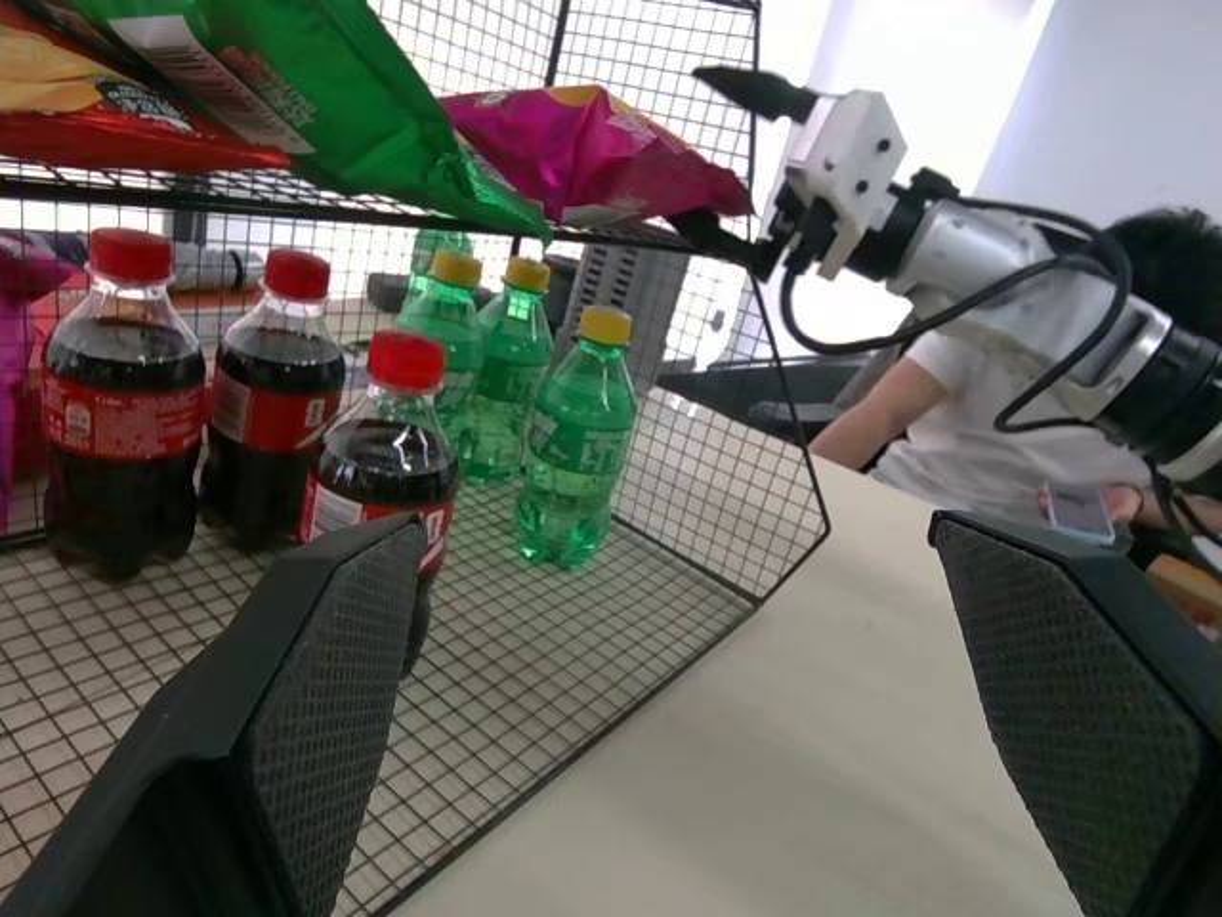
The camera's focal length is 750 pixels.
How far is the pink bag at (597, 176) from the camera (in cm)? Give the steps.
True span ~ 5.6 cm
Edge pixels: (592, 87), (601, 224)
Span in pixels = sqrt((601 - 592)**2 + (224 - 87)**2) = 137 px
Distance from the camera = focal length * true span / span in pixels = 750 * 5.6 / 137 = 30.7 cm
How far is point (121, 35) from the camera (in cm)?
16.1
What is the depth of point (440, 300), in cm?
44.1
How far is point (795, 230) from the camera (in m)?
0.363
